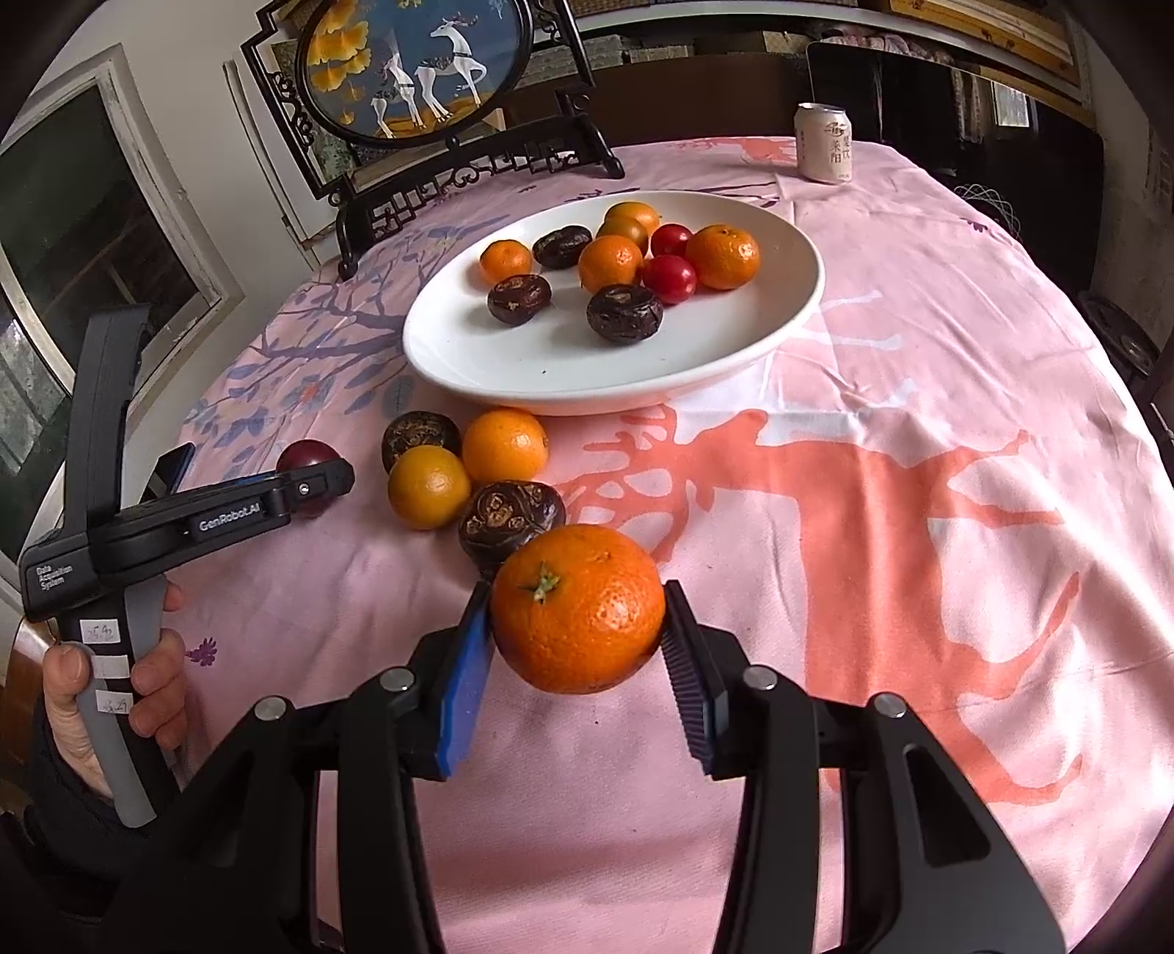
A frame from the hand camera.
> Rejecting the object shown higher in the frame, which of the orange mandarin located at <577, 609> or the plum would be chosen?
The orange mandarin
> Would the orange mandarin located at <577, 609> lead if the orange mandarin located at <577, 609> and the plum got reeled in toward the camera together?
Yes
> Which direction, right or left, is a sideways-moving arm going if it passes over the orange mandarin located at <577, 609> before the plum?
Left
> If the orange mandarin located at <577, 609> were picked up and set down right beside the plum, would it have moved mostly toward the camera or away from the camera?
Away from the camera
> If the orange mandarin located at <577, 609> is struck on the side facing toward the plum, which way does it get knocked from the camera's view, left or right?
Right
